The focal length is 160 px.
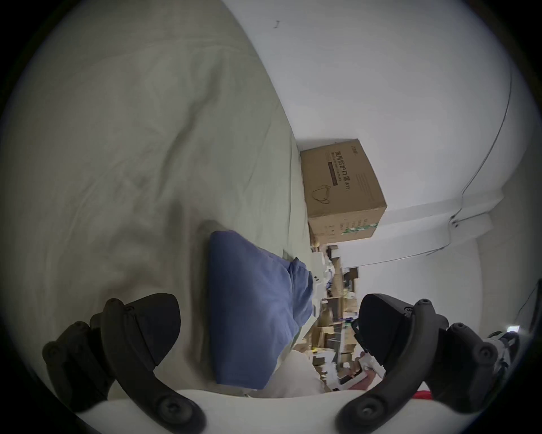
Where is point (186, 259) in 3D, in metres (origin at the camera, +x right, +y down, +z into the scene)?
(-0.078, 0.038, 0.130)

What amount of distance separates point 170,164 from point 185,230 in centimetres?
6.3

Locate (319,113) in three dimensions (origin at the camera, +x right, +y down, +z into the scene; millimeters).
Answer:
(321, -699, 894)

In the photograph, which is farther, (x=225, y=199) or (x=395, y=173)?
(x=395, y=173)

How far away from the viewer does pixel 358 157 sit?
0.983 meters

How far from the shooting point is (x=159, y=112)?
0.360ft

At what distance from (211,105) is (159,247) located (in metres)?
0.207

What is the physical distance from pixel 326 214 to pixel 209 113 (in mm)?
831

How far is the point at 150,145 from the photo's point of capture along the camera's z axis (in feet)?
0.342

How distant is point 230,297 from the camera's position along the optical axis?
0.143 metres

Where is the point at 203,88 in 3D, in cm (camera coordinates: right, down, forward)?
(-10.0, -19.1, 17.1)

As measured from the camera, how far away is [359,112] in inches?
32.98

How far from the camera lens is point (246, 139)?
28.7cm

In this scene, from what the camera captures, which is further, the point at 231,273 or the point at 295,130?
the point at 295,130

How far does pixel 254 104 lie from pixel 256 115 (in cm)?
4.0

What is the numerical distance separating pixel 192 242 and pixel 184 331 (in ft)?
0.282

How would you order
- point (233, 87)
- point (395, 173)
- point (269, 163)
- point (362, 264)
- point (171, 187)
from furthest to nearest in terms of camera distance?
1. point (362, 264)
2. point (395, 173)
3. point (269, 163)
4. point (233, 87)
5. point (171, 187)

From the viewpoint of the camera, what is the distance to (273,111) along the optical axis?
570mm

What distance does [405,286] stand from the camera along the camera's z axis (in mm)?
2454

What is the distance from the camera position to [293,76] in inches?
26.72

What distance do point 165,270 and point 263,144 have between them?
1.165 ft

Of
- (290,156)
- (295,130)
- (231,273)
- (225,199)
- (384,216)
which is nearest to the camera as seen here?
(231,273)

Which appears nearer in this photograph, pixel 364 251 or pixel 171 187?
pixel 171 187
